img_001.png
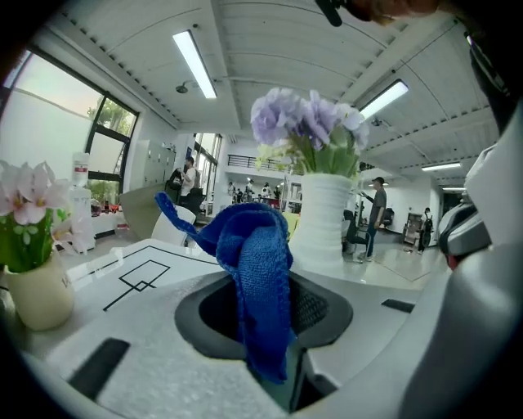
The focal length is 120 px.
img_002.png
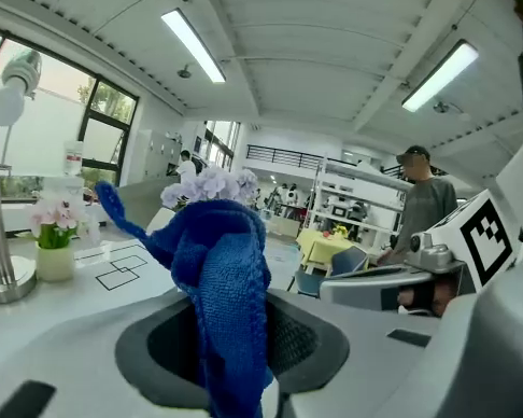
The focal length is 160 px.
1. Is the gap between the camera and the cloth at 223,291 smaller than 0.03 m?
No
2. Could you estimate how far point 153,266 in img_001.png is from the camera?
0.22 m
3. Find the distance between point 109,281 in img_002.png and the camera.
0.27 m
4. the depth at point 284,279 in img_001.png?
0.06 m
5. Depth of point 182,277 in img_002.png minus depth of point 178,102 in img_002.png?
-2.94 m
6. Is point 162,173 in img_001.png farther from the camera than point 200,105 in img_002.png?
No
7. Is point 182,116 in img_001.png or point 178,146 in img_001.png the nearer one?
Point 182,116 in img_001.png
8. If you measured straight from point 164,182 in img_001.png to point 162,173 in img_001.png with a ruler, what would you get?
0.24 m
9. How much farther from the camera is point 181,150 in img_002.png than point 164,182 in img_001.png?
0.77 m
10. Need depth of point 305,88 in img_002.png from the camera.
2.29 m
